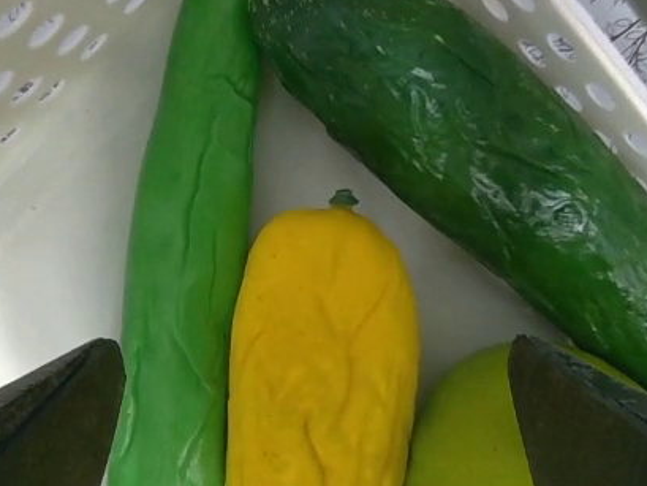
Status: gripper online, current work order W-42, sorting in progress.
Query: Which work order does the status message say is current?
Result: W-42
Query: Assess if pixel <97, 216> is at a larger distance from the camera than pixel <427, 11>. Return JSON.
Result: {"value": true}
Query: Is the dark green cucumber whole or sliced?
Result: It looks whole
Query: How far does the dark cucumber at pixel <480, 151> lie from the point of view of this shot? [cm] Round it. Return JSON.
Result: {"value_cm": 15}
Query: Which lies at the greater depth: pixel <285, 197> or pixel <446, 79>? Return JSON.
Result: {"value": "pixel <285, 197>"}
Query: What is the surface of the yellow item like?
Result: Its surface is wrinkled and creased.
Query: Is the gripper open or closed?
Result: Open
Query: Tell me the distance from the viewpoint to pixel <472, 290>. [cm] Round it. Return JSON.
Result: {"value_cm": 20}
